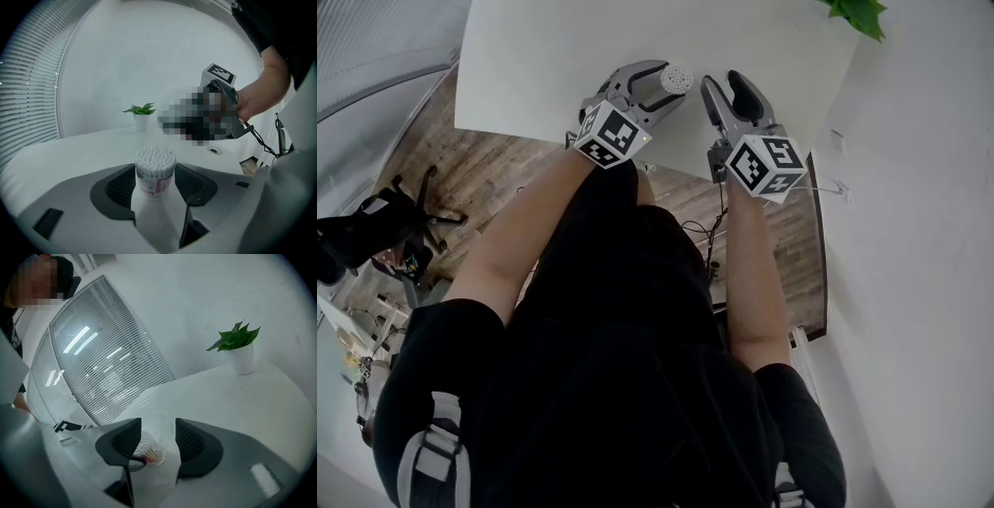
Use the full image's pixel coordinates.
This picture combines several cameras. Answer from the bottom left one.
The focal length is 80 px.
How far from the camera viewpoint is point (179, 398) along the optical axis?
32.7 centimetres

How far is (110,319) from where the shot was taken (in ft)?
1.886

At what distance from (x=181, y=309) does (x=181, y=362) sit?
18.05 inches

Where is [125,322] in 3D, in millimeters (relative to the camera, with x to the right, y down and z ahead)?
(-320, -570, 615)

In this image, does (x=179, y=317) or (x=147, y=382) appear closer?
(x=179, y=317)

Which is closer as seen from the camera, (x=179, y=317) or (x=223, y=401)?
(x=223, y=401)

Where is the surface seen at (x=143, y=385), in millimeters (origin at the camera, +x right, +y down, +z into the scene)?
(-154, 48, 777)

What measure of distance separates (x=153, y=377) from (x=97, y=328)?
2.573 feet

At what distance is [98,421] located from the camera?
2.543 feet

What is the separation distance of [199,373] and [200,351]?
0.296m

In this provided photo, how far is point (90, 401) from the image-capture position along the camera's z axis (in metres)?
0.714

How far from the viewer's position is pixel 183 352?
691mm

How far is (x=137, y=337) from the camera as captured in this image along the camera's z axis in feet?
2.196

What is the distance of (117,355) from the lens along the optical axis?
0.674 metres

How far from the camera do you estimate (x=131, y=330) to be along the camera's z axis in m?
0.644

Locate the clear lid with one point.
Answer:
(160, 438)

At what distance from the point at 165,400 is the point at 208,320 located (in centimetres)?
53.4

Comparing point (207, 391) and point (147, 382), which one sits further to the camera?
point (147, 382)
